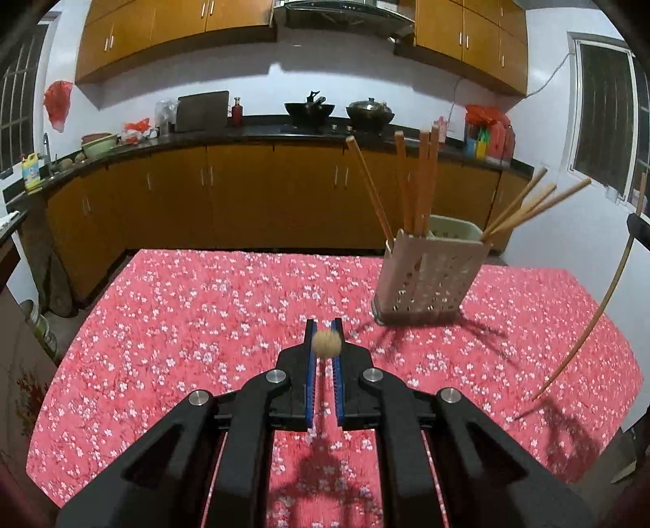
[request] Range to the surface at [185, 218] in inches?
[reply] roughly 53.5 inches
[request] camera to the surface at [432, 277] longer than camera to the surface at [533, 251]? Return a boolean.
[reply] false
[request] Give the 3D distance separating the surface at [211, 380] and the surface at [173, 198]. Give it in inches.
[reply] roughly 55.2 inches
[request] The surface at [533, 251] to the surface at [401, 309], how far in inches?
[reply] roughly 76.7 inches
[request] Distance from camera to the surface at [281, 340]: does it exceed 30 inches? Return a boolean.
[reply] false
[request] How far is the surface at [401, 309] from me, looking through this camera in inches?
[reply] roughly 12.7 inches
[request] Judging from the image, how far is the surface at [432, 277] from the surface at [185, 218] in inches?
[reply] roughly 58.5 inches
[request] How far is the surface at [173, 198] from where the picture was taken in inches?
[reply] roughly 50.3 inches
